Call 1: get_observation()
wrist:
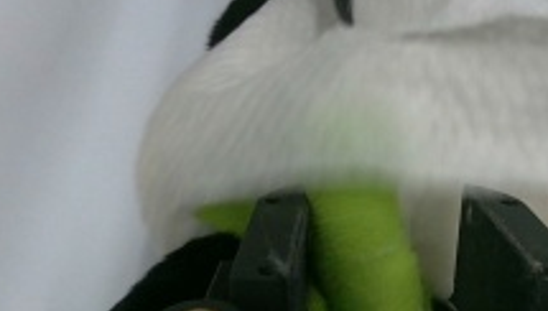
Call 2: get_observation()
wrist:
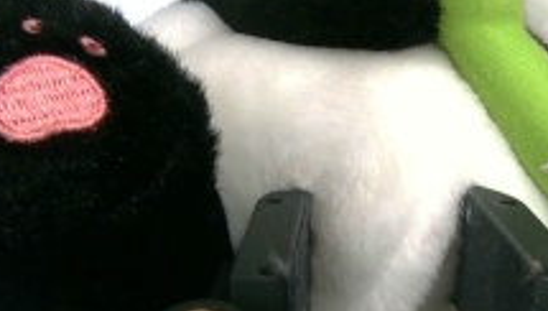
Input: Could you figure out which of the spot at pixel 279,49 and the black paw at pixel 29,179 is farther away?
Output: The spot at pixel 279,49.
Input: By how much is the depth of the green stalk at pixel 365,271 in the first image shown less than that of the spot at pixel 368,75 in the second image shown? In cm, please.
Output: 3.1 cm.
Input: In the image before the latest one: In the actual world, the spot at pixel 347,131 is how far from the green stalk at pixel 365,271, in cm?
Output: 2.5 cm.
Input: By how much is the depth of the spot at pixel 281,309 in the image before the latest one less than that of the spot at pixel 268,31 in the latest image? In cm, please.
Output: 6.0 cm.
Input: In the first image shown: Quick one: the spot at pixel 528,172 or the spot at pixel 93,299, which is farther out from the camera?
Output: The spot at pixel 93,299.
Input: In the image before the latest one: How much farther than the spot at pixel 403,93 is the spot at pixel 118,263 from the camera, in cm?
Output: 13.1 cm.
